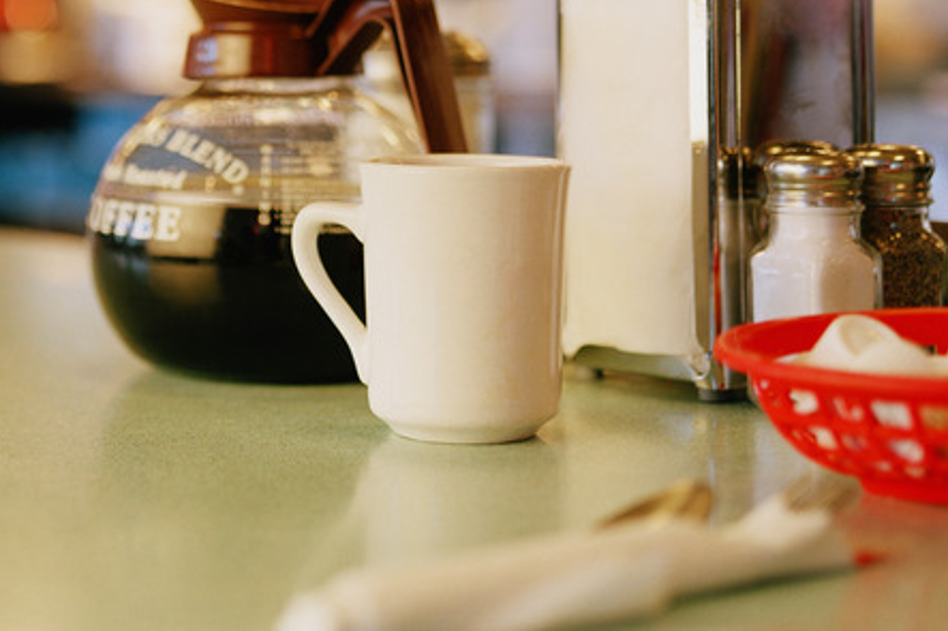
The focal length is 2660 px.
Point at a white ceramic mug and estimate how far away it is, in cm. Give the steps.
Location: (452, 291)
Edges: (429, 155), (478, 441)
Apparent size = sqrt((478 - 429)**2 + (441 - 155)**2) = 290 px
True size ~ 10.9 cm
Distance = focal length * true size / apparent size = 2660 * 10.9 / 290 = 100.0 cm
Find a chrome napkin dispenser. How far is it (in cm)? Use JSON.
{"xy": [694, 125], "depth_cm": 107.8}
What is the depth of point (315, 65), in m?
1.14
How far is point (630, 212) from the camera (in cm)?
110.0
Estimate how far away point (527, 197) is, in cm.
98.8
